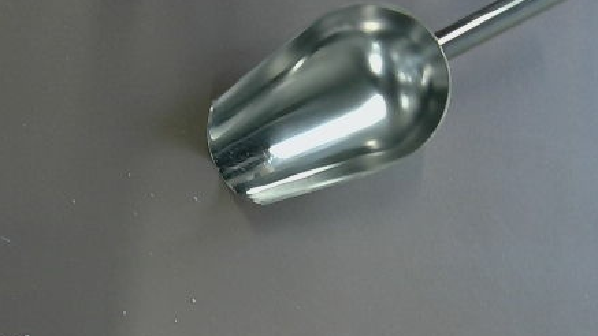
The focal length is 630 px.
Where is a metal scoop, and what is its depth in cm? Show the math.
Location: (351, 96)
Endpoints: (353, 7), (439, 122)
Size in pixels = √((439 - 353)² + (122 - 7)²) = 144 px
True size ≈ 8.5 cm
Depth = focal length × true size / size in pixels = 630 × 8.5 / 144 = 37.2 cm
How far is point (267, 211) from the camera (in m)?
0.400
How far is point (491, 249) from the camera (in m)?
0.407
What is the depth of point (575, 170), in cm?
41.5
